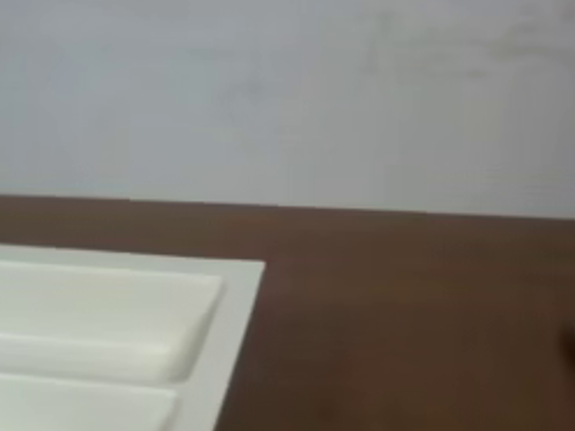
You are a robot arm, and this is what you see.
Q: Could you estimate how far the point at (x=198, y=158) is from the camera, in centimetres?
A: 64.3 cm.
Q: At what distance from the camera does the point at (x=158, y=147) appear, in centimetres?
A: 64.2 cm.
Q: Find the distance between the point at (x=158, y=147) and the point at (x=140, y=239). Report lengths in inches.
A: 4.2 in.
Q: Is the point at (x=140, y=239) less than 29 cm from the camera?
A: No.
